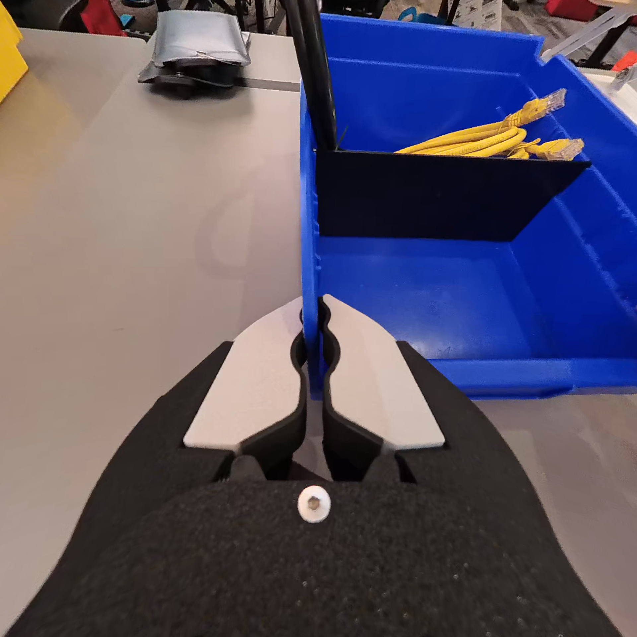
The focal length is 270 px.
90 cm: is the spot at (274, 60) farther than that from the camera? no
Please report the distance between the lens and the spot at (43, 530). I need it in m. 0.137 m, roughly.
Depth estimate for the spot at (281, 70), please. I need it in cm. It's 38.6 cm away.
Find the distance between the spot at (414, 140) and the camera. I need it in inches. Somewhere near 11.6 in.
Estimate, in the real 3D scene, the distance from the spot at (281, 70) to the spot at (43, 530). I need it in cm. I get 53.6 cm.
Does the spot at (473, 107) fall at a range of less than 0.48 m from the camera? yes
